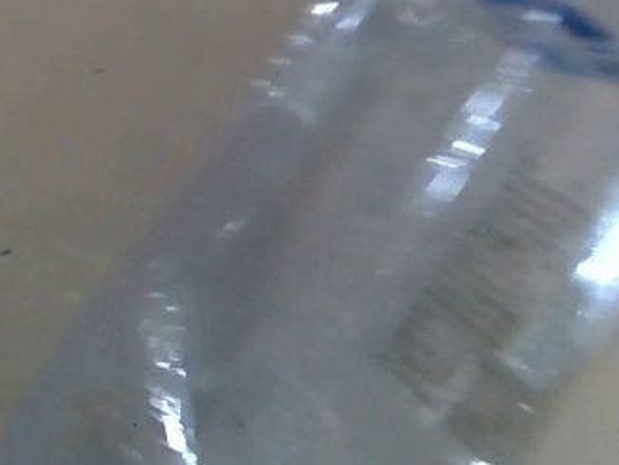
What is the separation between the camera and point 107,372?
12.1 centimetres

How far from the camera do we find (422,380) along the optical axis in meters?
0.13

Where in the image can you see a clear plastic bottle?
[388,336]

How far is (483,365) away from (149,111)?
0.07 m

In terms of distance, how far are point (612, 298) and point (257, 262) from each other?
61mm

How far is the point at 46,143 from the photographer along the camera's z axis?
11.4cm

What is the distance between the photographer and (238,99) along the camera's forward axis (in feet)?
0.39

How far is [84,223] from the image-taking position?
0.386 feet

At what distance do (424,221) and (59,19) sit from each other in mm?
66

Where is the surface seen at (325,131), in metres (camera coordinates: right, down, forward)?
(0.002, -0.016, 0.120)

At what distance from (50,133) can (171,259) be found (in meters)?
0.03

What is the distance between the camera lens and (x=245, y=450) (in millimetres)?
125

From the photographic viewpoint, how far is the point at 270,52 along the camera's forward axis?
0.12 m

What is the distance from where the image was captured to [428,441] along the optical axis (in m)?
0.13

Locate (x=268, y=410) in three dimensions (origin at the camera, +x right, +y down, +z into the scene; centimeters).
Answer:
(-0.7, 2.9, 12.4)
